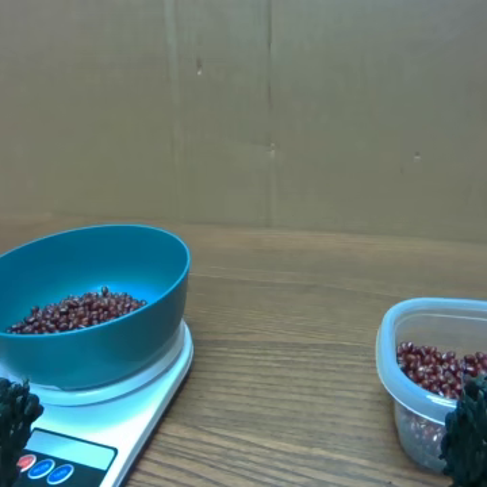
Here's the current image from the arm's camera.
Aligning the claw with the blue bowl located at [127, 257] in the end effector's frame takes 11.1 cm to the left and 11.2 cm down.
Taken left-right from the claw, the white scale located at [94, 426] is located 10.4 cm to the left.
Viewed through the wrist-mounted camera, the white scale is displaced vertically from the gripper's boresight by 16.7 cm down.
